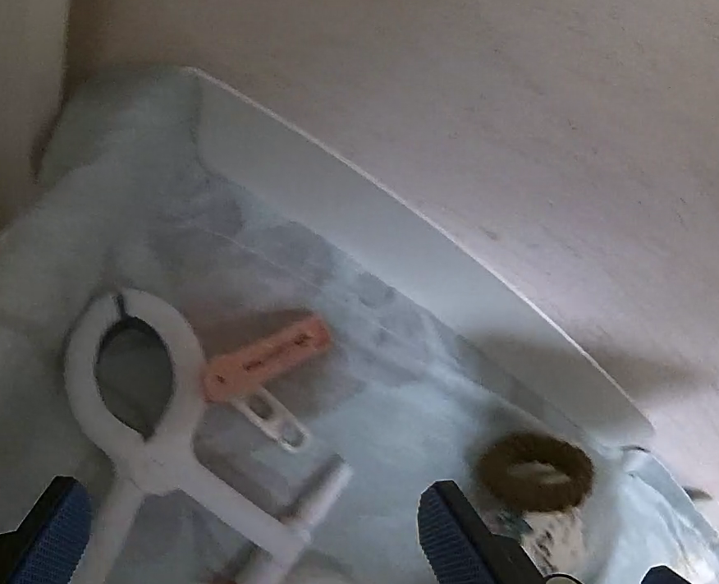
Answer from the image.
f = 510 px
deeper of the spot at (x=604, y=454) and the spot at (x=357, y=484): the spot at (x=604, y=454)
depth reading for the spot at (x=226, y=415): 5.8 inches
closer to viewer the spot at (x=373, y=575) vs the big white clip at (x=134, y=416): the big white clip at (x=134, y=416)
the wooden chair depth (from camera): can't see any wooden chair
